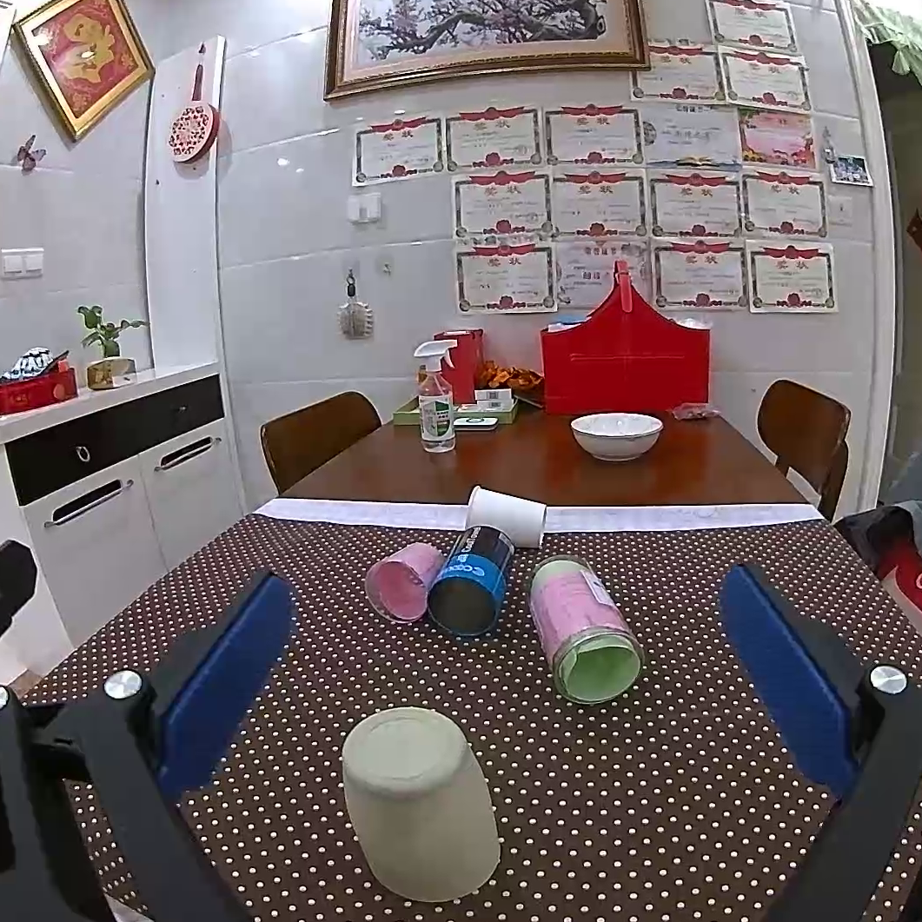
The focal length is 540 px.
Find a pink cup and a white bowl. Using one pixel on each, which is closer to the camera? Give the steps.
Pink cup: at (398, 582), depth ≈ 49.2 cm
White bowl: at (615, 437), depth ≈ 91.7 cm
Comparison: 49.2 < 91.7
Closer: pink cup
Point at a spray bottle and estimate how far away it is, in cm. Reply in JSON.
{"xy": [437, 398], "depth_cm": 104.6}
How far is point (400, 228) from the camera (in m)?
1.488
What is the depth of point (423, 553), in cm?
51.8
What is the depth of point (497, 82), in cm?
134.3
